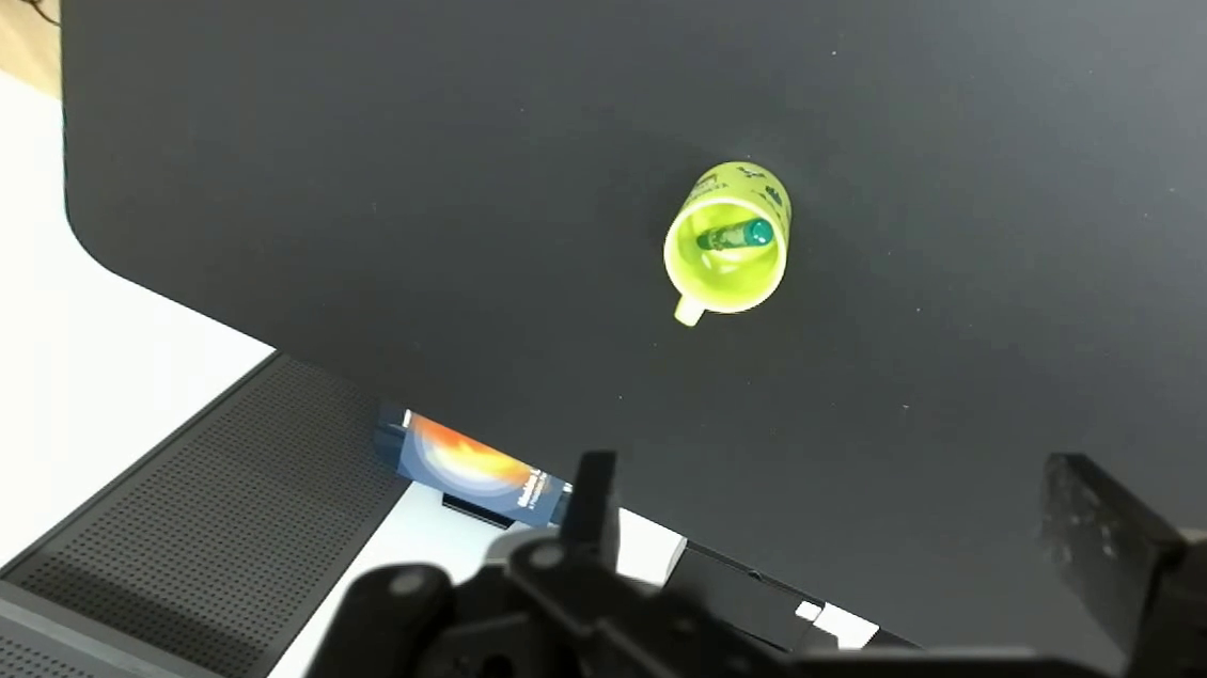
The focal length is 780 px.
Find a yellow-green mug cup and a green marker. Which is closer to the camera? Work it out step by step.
Yellow-green mug cup: pixel (723, 281), depth: about 59.1 cm
Green marker: pixel (752, 233), depth: about 52.8 cm
Depths: 52.8 < 59.1
Closer to the camera: green marker
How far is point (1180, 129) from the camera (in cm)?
55.2
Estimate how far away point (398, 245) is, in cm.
70.1
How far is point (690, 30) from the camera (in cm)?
56.8
